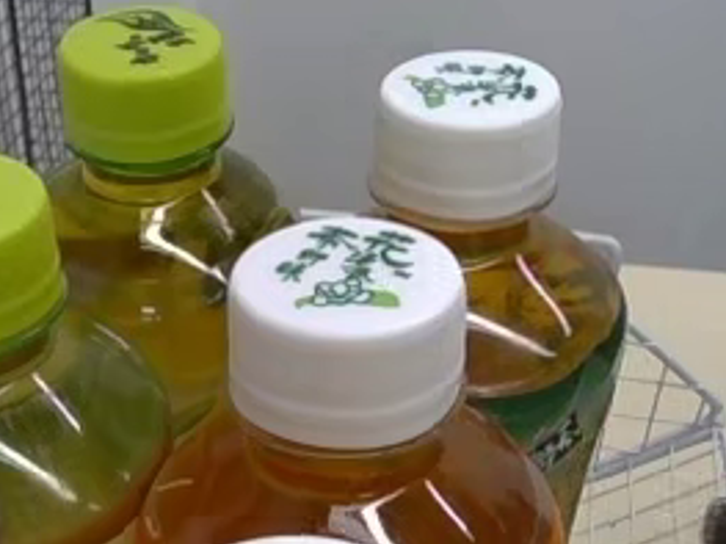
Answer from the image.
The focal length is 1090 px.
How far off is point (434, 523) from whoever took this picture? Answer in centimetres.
14.9
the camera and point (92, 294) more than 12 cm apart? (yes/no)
Yes
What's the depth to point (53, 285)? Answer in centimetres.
16.1
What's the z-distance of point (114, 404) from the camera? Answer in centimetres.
17.3
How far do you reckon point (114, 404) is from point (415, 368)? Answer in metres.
0.060
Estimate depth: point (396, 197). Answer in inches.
7.3
